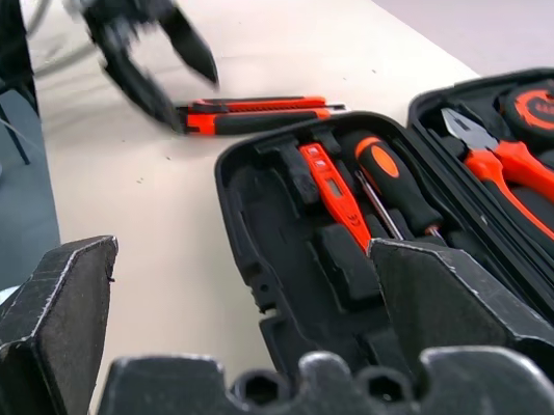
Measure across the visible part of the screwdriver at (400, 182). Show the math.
True span ≈ 2.4 cm
Edge pixels: (382, 196), (411, 174)
Apparent span = sqrt((411 - 382)^2 + (196 - 174)^2) = 36 px
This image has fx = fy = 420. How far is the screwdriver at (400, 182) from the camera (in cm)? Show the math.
Distance = focal length * true span / apparent span = 420 * 2.4 / 36 = 28.0 cm
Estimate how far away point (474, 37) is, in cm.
40.4
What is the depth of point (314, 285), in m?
0.24
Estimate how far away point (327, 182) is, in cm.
27.4
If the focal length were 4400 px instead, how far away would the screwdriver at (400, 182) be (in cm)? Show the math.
Distance = focal length * true span / apparent span = 4400 * 2.4 / 36 = 293.3 cm
